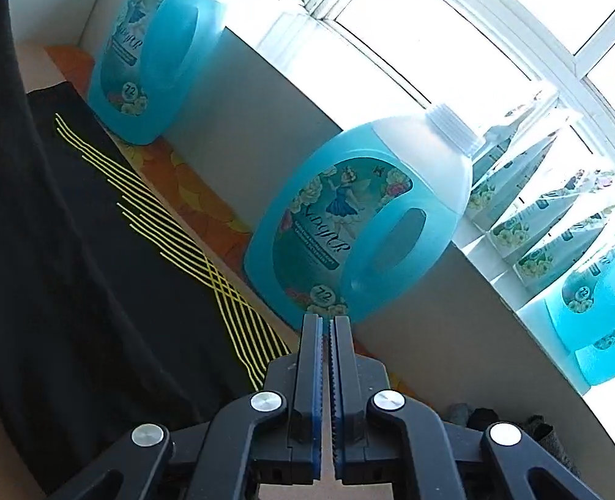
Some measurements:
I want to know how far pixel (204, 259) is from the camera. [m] The depth is 0.390m.
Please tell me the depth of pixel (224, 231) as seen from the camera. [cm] Looks like 45.9cm.
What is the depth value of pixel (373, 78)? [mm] It's 844mm away.
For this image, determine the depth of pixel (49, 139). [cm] Around 34.5cm.
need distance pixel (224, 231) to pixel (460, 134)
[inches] I get 11.7in.
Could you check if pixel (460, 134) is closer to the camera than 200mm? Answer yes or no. No
